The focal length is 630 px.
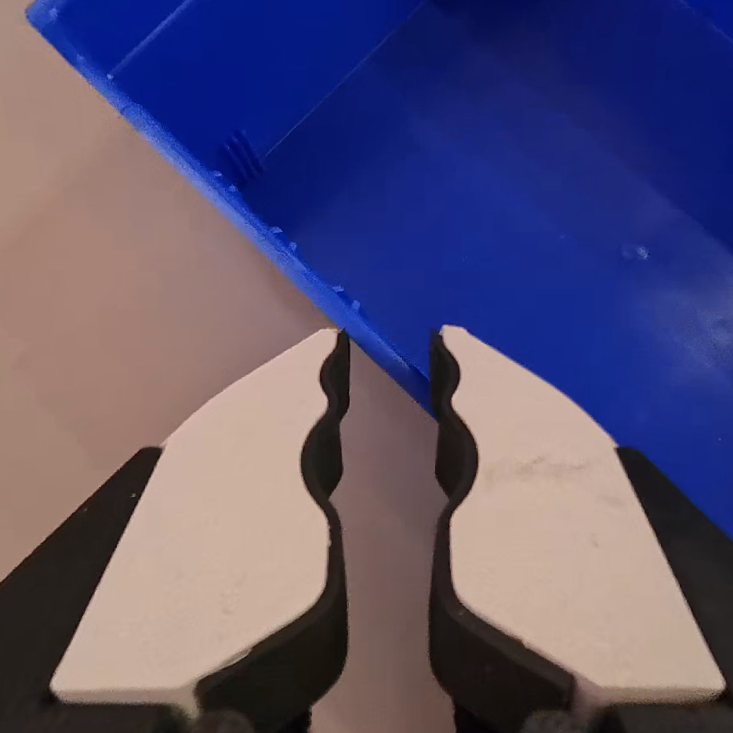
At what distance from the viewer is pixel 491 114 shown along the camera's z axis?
250 millimetres

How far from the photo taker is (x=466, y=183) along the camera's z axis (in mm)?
246

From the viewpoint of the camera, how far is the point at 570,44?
0.25 m

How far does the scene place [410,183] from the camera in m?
0.25

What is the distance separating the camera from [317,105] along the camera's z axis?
254 millimetres

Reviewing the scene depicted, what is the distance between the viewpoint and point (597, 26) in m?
0.25

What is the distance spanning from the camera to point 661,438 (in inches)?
8.84

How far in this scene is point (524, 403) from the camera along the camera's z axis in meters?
0.10

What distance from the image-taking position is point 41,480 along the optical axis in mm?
241
